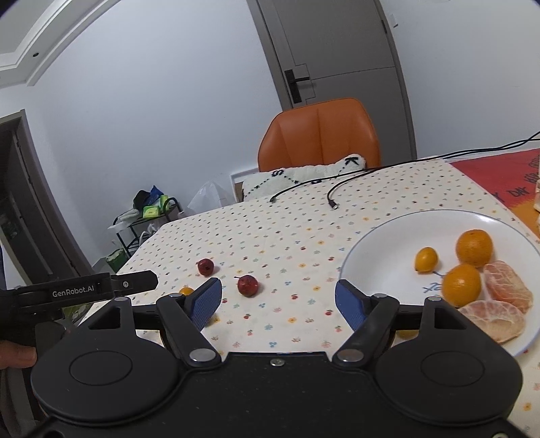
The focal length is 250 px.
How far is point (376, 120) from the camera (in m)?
1.542
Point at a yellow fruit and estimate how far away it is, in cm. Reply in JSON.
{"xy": [462, 283], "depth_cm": 16.4}
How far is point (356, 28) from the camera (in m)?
1.250
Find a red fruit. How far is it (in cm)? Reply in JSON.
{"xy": [248, 285], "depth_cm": 28.4}
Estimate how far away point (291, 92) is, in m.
1.512
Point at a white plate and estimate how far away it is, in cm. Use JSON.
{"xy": [379, 263], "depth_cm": 24.5}
